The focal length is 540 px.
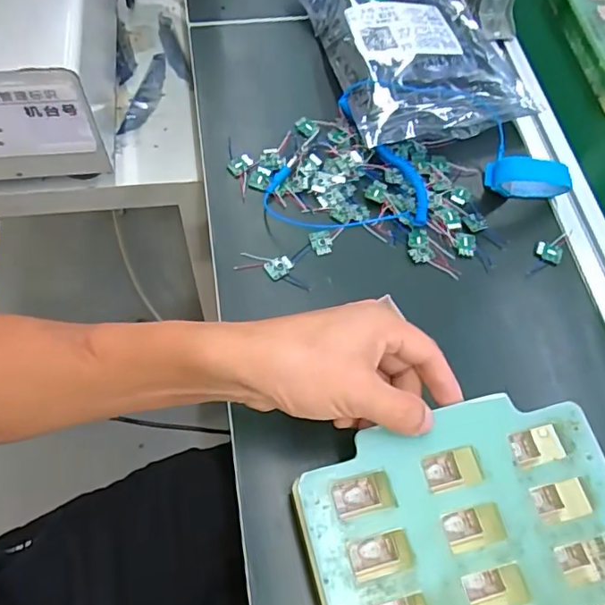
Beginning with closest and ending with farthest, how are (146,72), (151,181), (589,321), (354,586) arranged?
(354,586), (589,321), (151,181), (146,72)

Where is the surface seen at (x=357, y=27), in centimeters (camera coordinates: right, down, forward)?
(5.2, -26.1, 50.8)

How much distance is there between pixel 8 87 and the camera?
418 mm

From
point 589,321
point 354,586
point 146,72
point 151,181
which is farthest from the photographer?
point 146,72

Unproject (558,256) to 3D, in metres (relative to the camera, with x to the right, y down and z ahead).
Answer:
(0.211, -0.039, 0.451)

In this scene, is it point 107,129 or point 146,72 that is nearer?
point 107,129

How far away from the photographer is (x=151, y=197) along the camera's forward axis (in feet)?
1.912

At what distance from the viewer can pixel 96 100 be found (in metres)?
0.599

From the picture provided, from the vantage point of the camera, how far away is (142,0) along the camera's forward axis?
0.685 metres

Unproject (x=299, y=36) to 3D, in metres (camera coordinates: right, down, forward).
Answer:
(-0.003, -0.269, 0.538)

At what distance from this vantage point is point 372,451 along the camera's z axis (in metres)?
0.316

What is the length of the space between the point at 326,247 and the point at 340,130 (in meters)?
0.122

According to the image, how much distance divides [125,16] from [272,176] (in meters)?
0.387

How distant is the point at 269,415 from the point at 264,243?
138 mm

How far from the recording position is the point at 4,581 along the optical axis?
40.6 centimetres

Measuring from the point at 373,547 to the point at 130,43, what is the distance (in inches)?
24.57

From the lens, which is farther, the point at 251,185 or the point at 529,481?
the point at 251,185

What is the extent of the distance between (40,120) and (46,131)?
1.4 centimetres

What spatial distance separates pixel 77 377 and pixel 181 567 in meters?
0.268

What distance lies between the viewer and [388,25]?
0.500 meters

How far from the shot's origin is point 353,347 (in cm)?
29.6

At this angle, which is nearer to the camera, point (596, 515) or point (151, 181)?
point (596, 515)

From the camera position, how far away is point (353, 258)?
441mm
